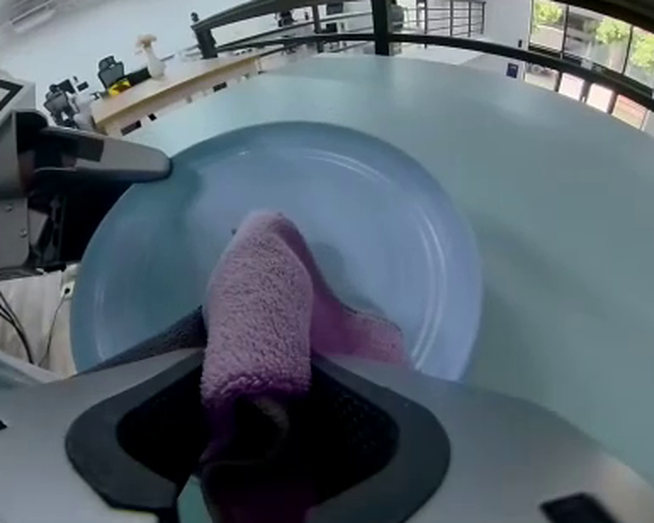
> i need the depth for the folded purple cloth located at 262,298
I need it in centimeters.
Approx. 8.9 cm
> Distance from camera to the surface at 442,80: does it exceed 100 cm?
No
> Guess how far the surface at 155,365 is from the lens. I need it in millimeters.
Approx. 72 mm
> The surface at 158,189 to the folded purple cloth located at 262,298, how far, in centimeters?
Approx. 14.9 cm
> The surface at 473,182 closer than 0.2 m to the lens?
No
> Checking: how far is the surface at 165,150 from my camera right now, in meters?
Approx. 0.330 m
